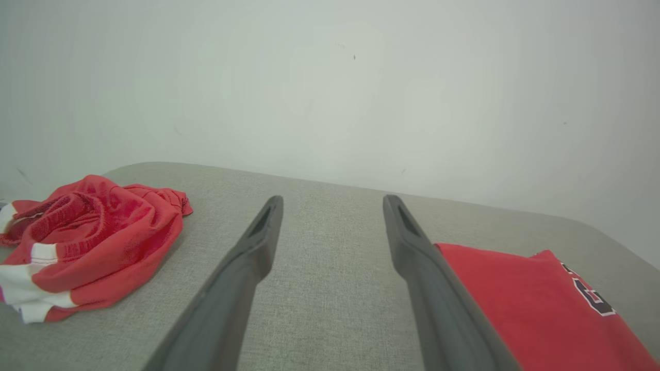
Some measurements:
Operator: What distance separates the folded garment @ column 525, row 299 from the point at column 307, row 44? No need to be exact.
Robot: Straight line: 0.58 m.
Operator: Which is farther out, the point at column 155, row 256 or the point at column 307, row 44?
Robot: The point at column 307, row 44 is further away.
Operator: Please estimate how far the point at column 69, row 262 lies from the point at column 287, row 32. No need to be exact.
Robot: Around 0.54 m, point to point.
